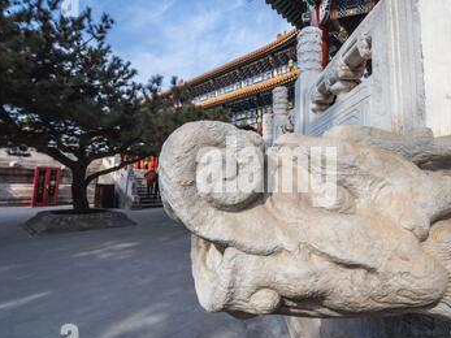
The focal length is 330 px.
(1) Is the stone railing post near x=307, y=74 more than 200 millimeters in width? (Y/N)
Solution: Y
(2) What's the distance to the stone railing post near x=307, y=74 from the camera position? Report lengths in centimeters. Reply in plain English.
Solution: Along the camera's viewing axis, the stone railing post near x=307, y=74 is 478.0 centimeters out.
